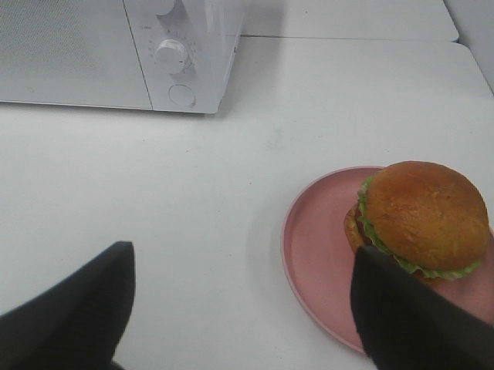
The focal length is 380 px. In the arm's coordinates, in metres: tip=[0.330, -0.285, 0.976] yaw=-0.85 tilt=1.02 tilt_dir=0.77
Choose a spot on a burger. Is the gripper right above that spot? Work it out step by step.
Burger: at (419, 211)
Going straight down, the gripper lands: below the picture
Gap right in the picture: about 0.135 m
Gap up in the picture: about 0.119 m
Picture right, in the arm's axes = (cos(yaw), sin(yaw)) = (cos(-0.85), sin(-0.85)) = (0.660, -0.751)
Picture up, in the arm's axes = (-sin(yaw), cos(yaw)) = (0.751, 0.660)
Move = gap right * picture right + gap up * picture up = 0.135 * (0.660, -0.751) + 0.119 * (0.751, 0.660) = (0.178, -0.023) m
New position = tip + move = (0.330, -0.285) + (0.178, -0.023) = (0.508, -0.308) m
Length of the move = sqrt(0.178^2 + (-0.023)^2) = 0.179 m
Lined up (within 0.02 m)? 0.179 >= 0.02, so no
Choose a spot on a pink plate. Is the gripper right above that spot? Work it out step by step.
Pink plate: at (316, 250)
Going straight down, the gripper lands: below the picture
Gap right in the picture: about 0.061 m
Gap up in the picture: about 0.127 m
Picture right, in the arm's axes = (cos(yaw), sin(yaw)) = (cos(-0.85), sin(-0.85)) = (0.660, -0.751)
Picture up, in the arm's axes = (-sin(yaw), cos(yaw)) = (0.751, 0.660)
Move = gap right * picture right + gap up * picture up = 0.061 * (0.660, -0.751) + 0.127 * (0.751, 0.660) = (0.136, 0.038) m
New position = tip + move = (0.330, -0.285) + (0.136, 0.038) = (0.466, -0.247) m
Length of the move = sqrt(0.136^2 + 0.038^2) = 0.141 m
Lined up (within 0.02 m)? 0.141 >= 0.02, so no
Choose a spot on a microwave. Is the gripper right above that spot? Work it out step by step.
Microwave: at (134, 54)
Going straight down, the gripper lands: below the picture
Gap right in the picture: about -0.145 m
Gap up in the picture: about 0.359 m
Picture right, in the arm's axes = (cos(yaw), sin(yaw)) = (cos(-0.85), sin(-0.85)) = (0.660, -0.751)
Picture up, in the arm's axes = (-sin(yaw), cos(yaw)) = (0.751, 0.660)
Move = gap right * picture right + gap up * picture up = -0.145 * (0.660, -0.751) + 0.359 * (0.751, 0.660) = (0.174, 0.346) m
New position = tip + move = (0.330, -0.285) + (0.174, 0.346) = (0.504, 0.061) m
Length of the move = sqrt(0.174^2 + 0.346^2) = 0.387 m
Lined up (within 0.02 m)? 0.387 >= 0.02, so no
